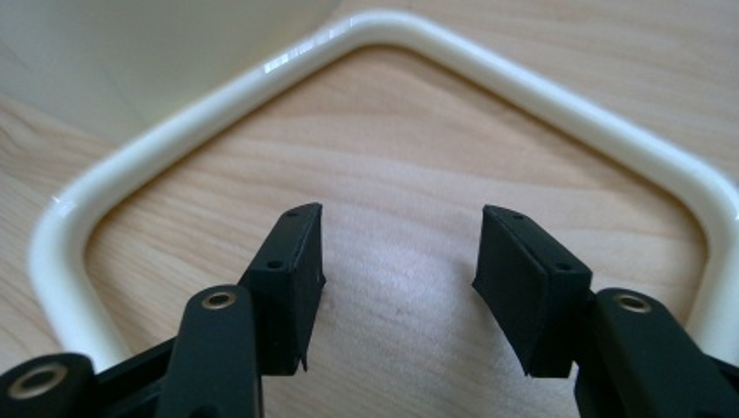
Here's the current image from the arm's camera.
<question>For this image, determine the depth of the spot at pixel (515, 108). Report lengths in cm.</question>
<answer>About 14.9 cm.</answer>
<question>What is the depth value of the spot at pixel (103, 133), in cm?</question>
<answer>About 13.8 cm from the camera.</answer>
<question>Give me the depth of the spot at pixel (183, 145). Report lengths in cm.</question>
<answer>Depth: 13.5 cm.</answer>
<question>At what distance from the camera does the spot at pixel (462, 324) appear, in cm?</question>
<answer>Somewhere near 10.5 cm.</answer>
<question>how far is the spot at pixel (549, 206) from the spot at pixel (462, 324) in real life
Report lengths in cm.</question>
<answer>I get 5.1 cm.</answer>
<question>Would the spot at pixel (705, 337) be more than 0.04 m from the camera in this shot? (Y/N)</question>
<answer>Y</answer>
